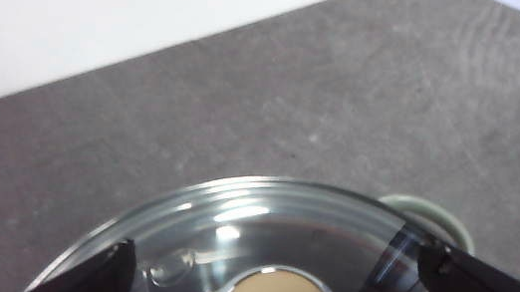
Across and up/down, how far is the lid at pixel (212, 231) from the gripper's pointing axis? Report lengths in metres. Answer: left: 0.038 metres; down: 0.058 metres
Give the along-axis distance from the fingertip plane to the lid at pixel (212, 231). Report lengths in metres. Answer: 0.114 metres
